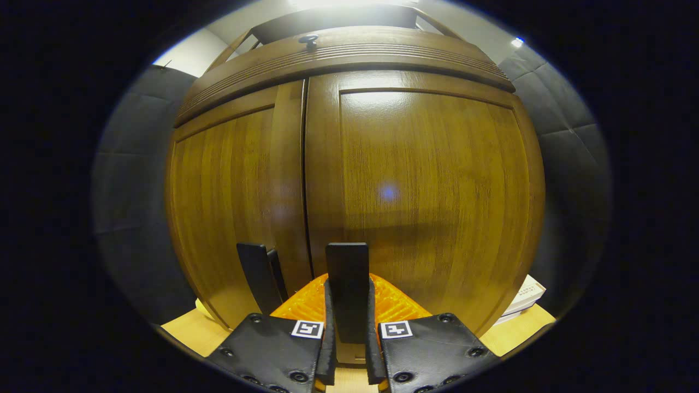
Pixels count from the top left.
Let me know whether the spot at <339, 113> is farther from the camera than 10 inches. Return a boolean. false
What depth would a depth sensor at the camera report for the spot at <415, 214>? approximately 5.3 inches
Compute the depth of the spot at <489, 180> in camera coordinates. approximately 4.8 inches
